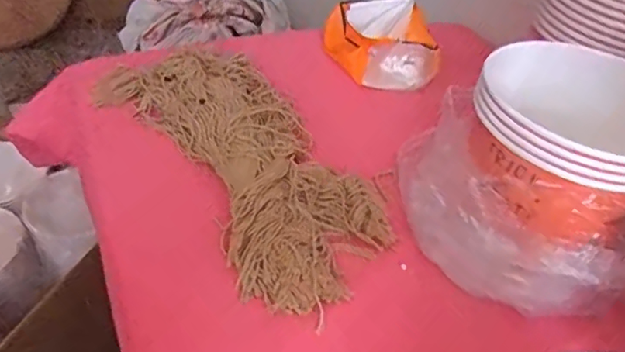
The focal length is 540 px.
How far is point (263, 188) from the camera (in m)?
0.51
